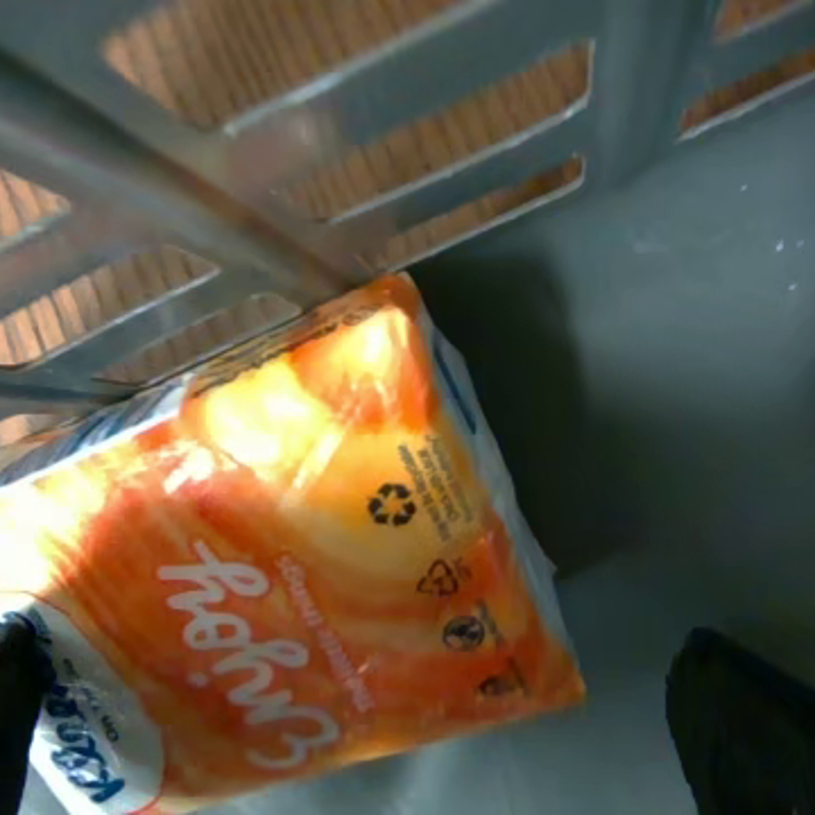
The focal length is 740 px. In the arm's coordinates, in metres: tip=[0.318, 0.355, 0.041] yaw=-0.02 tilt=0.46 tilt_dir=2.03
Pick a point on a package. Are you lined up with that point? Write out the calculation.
Package: pixel (254, 546)
Spot straight below the gripper: (339, 668)
Error right in the picture ≈ -0.003 m
Error up in the picture ≈ 0.021 m
Picture right, in the arm's axes = (cos(yaw), sin(yaw)) = (cos(-0.02), sin(-0.02)) = (1.000, -0.020)
Picture up, in the arm's axes = (-sin(yaw), cos(yaw)) = (0.020, 1.000)
Move = error right × picture right + error up × picture up = -0.003 × (1.000, -0.020) + 0.021 × (0.020, 1.000) = (-0.003, 0.021) m
Target = tip + move = (0.318, 0.355) + (-0.003, 0.021) = (0.315, 0.376) m
Distance to move = √((-0.003)² + 0.021²) = 0.021 m
Lined up (within 0.02 m)? 0.021 ≥ 0.02, so no
